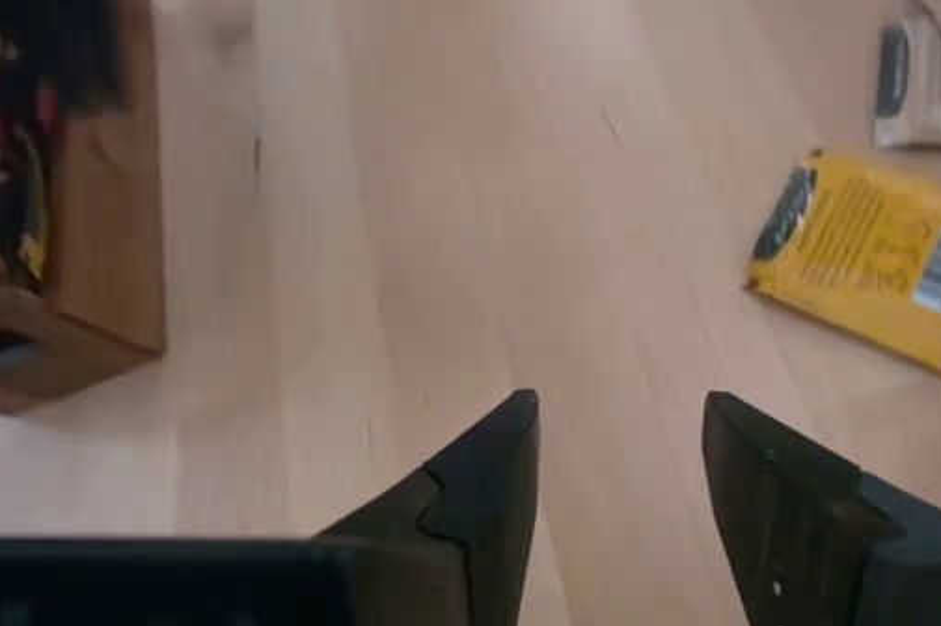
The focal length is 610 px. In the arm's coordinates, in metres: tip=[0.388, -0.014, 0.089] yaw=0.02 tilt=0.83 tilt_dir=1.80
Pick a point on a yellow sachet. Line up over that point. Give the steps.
Yellow sachet: pixel (880, 256)
Where the gripper would land: (660, 519)
Offset right in the image ~ 0.081 m
Offset up in the image ~ 0.083 m
Image right, in the arm's axes = (cos(yaw), sin(yaw)) = (cos(0.02), sin(0.02)) = (1.000, 0.020)
Image up, in the arm's axes = (-sin(yaw), cos(yaw)) = (-0.020, 1.000)
Move = offset right * image right + offset up * image up = 0.081 * (1.000, 0.020) + 0.083 * (-0.020, 1.000) = (0.079, 0.085) m
New position = tip + move = (0.388, -0.014) + (0.079, 0.085) = (0.467, 0.071) m
Distance to move = sqrt(0.079**2 + 0.085**2) = 0.116 m
Lined up before moving (within 0.02 m)? 0.116 >= 0.02, so no
